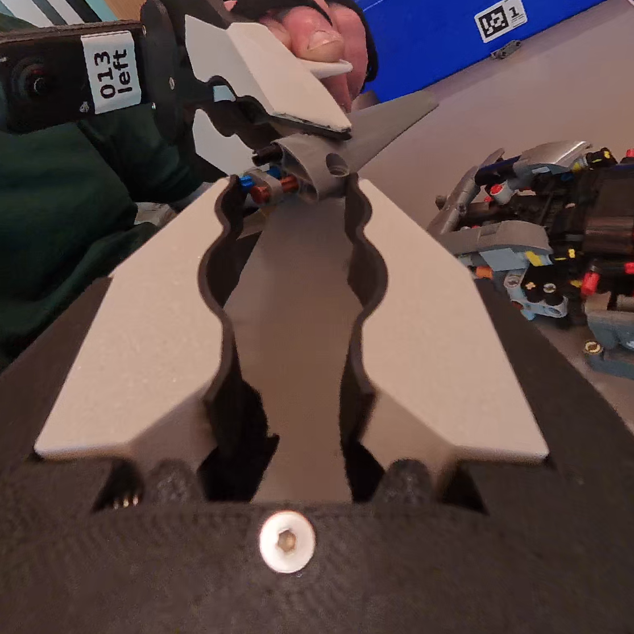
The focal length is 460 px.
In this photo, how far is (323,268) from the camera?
34.4 cm

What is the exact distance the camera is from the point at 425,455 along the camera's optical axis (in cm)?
7.1

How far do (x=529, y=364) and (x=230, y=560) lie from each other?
5.4cm

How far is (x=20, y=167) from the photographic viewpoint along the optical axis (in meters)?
0.293

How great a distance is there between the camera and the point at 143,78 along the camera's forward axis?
232 mm

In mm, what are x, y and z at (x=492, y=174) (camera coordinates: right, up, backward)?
(95, 80, -243)

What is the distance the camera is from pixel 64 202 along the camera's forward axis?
0.312m

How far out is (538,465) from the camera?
0.068 meters

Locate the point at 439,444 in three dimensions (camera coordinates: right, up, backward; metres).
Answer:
(0.017, -0.016, -0.069)

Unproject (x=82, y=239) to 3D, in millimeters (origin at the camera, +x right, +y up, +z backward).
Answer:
(-174, 61, -326)

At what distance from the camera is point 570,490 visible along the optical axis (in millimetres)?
65

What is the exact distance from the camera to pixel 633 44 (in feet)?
1.046

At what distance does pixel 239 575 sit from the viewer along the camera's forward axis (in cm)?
5.3
